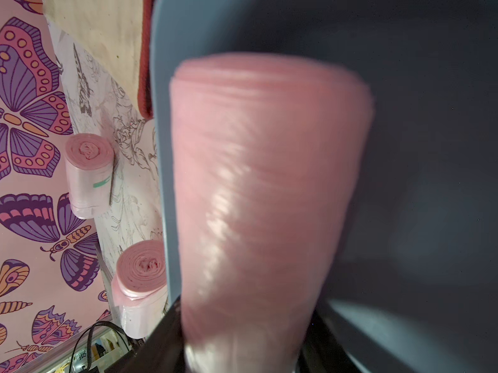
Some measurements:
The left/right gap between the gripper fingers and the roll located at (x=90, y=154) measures 166 millimeters to the left.
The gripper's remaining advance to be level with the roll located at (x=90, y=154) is 159 millimeters.
